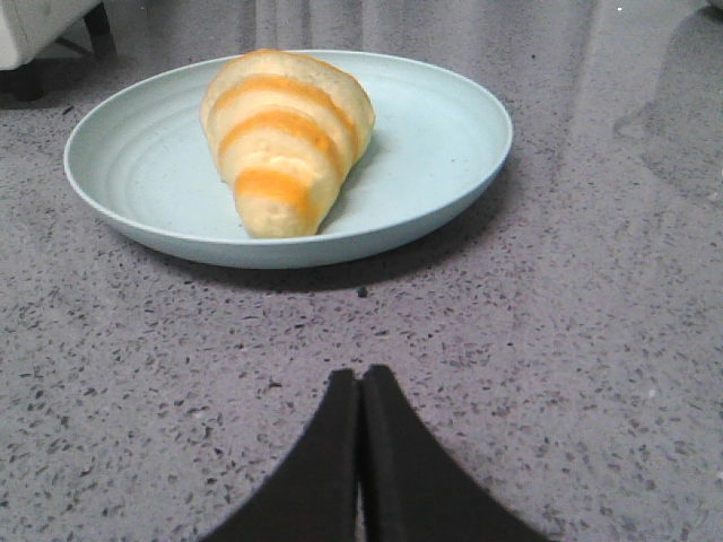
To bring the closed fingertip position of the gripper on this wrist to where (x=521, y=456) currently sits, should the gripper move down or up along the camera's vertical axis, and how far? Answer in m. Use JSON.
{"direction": "down", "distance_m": 0.021}

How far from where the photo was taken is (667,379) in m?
0.170

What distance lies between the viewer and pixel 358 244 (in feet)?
0.630

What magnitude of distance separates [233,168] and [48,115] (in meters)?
0.179

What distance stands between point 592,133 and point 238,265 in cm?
21.4

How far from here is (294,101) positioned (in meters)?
0.238

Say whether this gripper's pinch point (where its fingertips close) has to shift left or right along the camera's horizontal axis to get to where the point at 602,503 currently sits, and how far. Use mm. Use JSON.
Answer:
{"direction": "right", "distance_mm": 59}

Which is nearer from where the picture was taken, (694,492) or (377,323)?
(694,492)

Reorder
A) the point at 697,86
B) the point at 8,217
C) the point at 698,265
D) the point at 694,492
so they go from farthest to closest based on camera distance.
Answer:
1. the point at 697,86
2. the point at 8,217
3. the point at 698,265
4. the point at 694,492

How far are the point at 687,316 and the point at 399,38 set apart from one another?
33.9cm

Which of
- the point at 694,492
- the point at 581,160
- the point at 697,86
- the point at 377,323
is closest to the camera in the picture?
the point at 694,492

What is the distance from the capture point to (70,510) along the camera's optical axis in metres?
0.140

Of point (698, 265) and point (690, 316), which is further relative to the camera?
point (698, 265)

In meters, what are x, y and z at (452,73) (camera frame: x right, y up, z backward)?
(0.048, 0.102, -0.306)

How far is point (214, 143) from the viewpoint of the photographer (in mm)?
252

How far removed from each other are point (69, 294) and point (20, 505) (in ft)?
0.278

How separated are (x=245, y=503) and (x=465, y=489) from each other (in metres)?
0.028

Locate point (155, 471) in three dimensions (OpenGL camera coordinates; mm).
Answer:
(-56, -56, -148)

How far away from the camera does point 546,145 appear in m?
0.295

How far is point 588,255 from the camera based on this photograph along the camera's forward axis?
0.719 feet

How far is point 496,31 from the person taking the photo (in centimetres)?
46.5

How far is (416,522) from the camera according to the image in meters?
0.064

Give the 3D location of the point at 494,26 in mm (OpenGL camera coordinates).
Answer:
(109, 198, -475)

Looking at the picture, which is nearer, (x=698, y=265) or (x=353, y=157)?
(x=698, y=265)

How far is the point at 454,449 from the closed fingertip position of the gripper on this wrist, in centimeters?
4.7

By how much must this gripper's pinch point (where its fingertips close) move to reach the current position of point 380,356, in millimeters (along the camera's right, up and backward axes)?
(4, 0, -62)

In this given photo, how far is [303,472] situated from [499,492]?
8.4 cm
